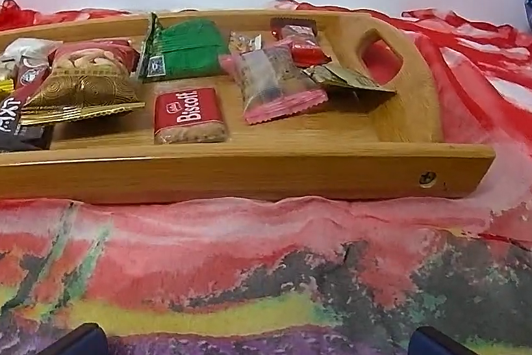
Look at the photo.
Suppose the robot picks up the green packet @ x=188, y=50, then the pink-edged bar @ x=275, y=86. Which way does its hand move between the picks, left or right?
right
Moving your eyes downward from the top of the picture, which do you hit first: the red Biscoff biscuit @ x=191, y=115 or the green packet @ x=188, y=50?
the green packet
